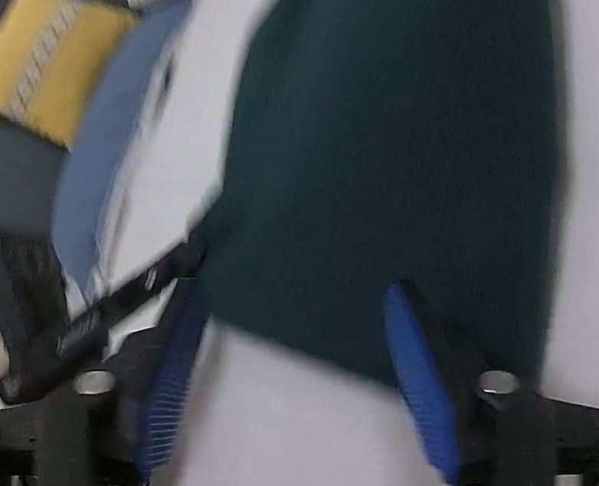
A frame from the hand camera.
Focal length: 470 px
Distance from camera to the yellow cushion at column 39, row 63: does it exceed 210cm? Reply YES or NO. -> NO
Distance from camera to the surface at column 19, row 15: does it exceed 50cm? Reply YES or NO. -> YES
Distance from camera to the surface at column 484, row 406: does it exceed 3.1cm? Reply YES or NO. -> YES
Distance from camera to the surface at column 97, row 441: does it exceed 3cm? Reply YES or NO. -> YES
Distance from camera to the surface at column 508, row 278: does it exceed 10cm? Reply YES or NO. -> YES
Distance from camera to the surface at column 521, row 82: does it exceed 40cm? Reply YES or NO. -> NO
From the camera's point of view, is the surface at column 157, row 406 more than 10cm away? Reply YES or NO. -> NO
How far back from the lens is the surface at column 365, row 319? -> 19.6cm
